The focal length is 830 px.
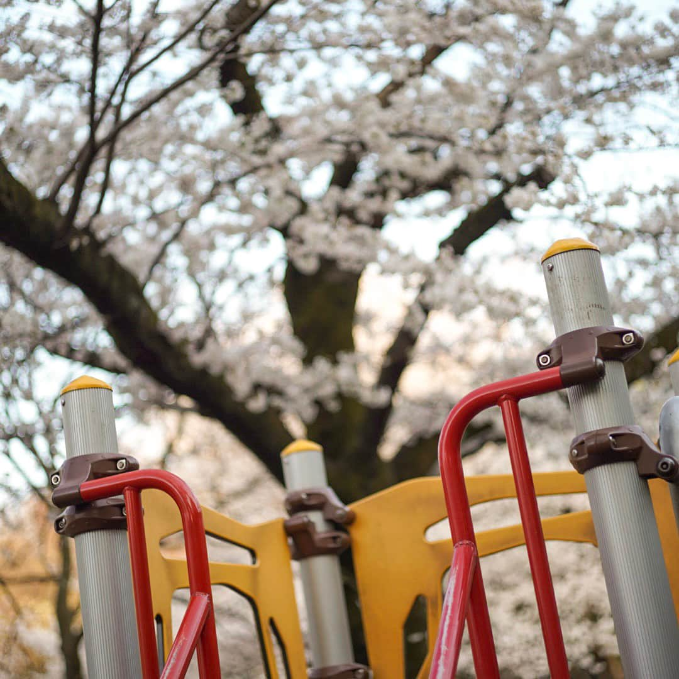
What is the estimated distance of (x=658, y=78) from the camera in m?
4.23

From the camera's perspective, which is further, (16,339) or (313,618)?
(16,339)

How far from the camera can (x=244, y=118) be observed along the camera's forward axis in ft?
16.9

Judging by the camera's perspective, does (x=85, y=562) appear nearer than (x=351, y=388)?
Yes

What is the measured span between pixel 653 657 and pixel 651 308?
4.26 meters

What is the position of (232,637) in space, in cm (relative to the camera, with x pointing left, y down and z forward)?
(112, 312, 867)

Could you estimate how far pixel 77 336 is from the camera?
19.8ft

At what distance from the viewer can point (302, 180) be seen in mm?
5816

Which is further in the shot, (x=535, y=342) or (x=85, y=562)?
(x=535, y=342)

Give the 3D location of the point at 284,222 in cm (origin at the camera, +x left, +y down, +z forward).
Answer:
(37, -79, 564)

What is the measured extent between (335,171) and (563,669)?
499 cm

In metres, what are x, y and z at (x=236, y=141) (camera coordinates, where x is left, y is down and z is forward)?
(0.62, -1.18, 4.96)

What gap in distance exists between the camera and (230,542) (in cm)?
286

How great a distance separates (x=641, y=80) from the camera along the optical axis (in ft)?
14.1

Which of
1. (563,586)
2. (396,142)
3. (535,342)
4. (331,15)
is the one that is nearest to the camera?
(331,15)

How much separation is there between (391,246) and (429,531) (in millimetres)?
4741

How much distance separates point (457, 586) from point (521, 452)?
30 cm

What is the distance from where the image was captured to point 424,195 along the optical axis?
6059 mm

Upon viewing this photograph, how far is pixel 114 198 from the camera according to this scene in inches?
231

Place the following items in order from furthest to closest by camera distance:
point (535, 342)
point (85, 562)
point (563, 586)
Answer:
point (563, 586) > point (535, 342) > point (85, 562)

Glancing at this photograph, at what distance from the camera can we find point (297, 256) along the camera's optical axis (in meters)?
5.73

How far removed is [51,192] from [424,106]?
7.97 feet

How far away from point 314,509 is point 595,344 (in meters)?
1.55
